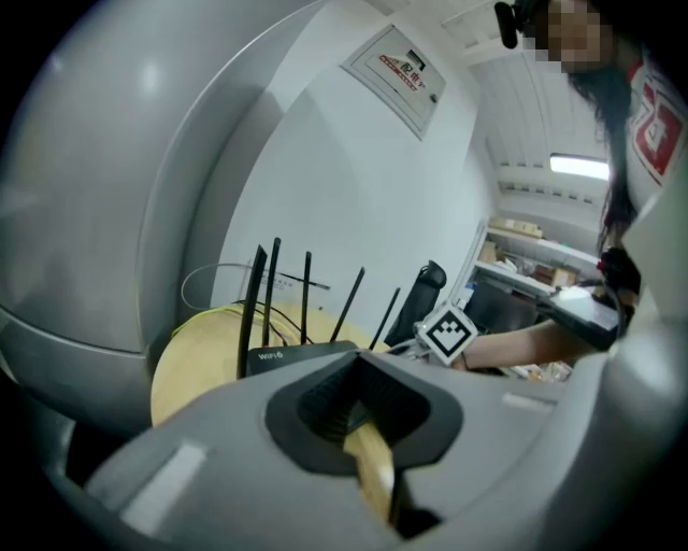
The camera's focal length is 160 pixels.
How far back from the lens is the spot at [348, 203]?
Answer: 54.1 cm
What distance is the spot at [264, 178] from the camera at?
Answer: 40.0 cm
The spot at [348, 203] is how far from the spot at [389, 257]?
Answer: 30.4 cm
